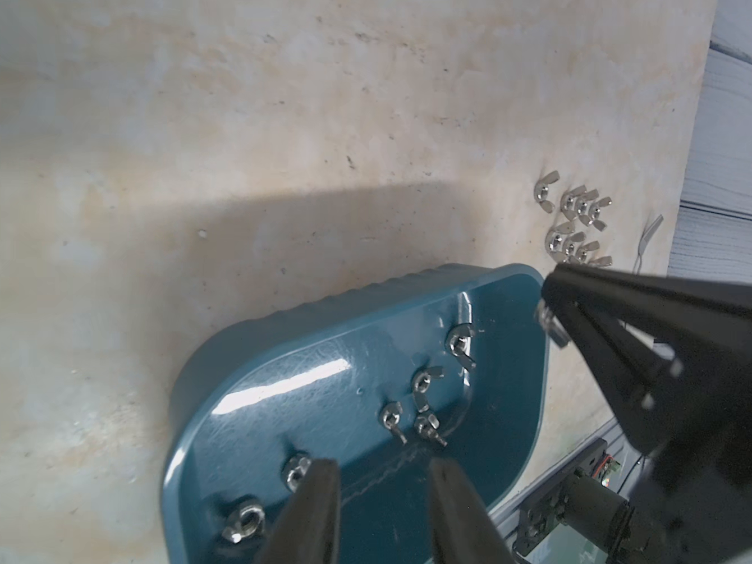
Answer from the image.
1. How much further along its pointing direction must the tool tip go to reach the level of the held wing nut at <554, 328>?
85 millimetres
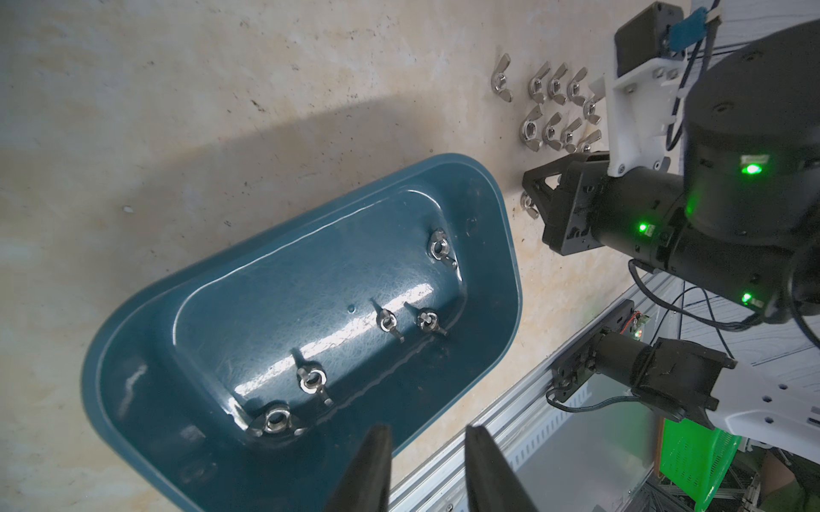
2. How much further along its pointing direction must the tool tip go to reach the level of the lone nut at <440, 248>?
176 millimetres
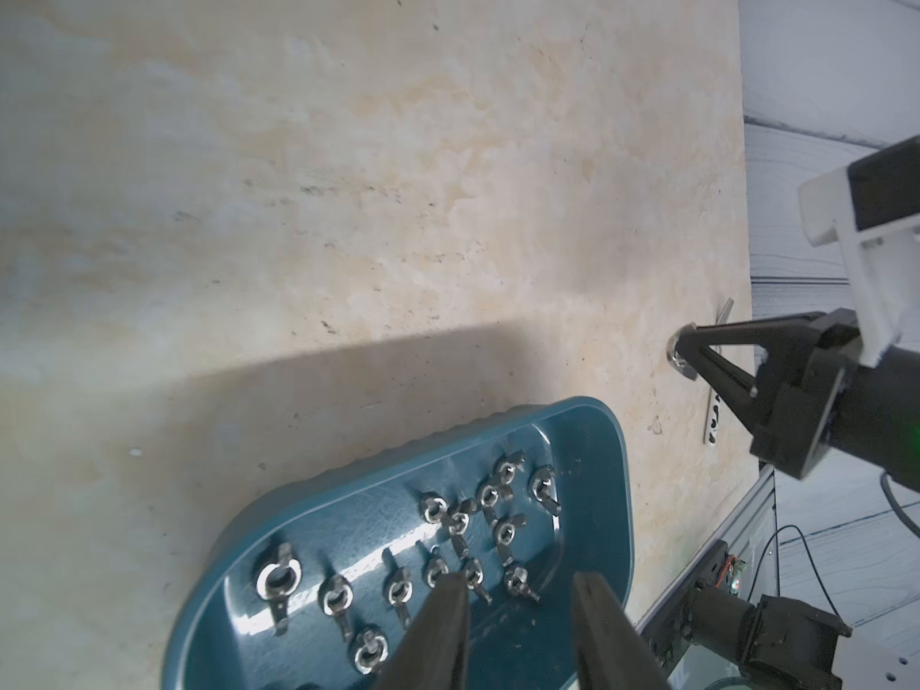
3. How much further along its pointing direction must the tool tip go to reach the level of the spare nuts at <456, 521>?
116 millimetres
